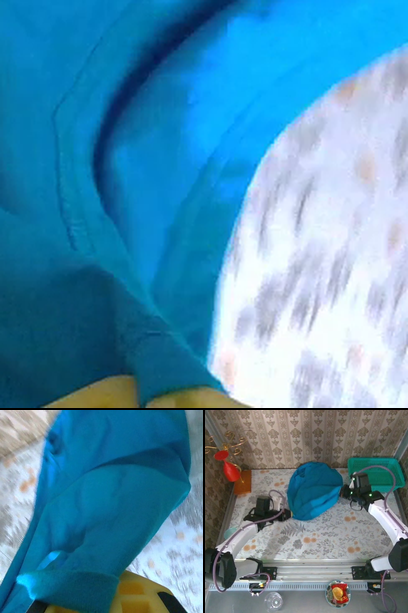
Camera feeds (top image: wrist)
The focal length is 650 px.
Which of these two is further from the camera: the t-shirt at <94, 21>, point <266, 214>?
Point <266, 214>, by depth.
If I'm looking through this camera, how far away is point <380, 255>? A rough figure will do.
Maybe 41 centimetres.
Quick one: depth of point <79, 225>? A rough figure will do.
About 18 centimetres.
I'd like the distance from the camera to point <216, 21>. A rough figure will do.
22 centimetres, roughly.
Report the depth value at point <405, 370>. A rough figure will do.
It's 40 centimetres away.
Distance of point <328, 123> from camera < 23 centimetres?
no
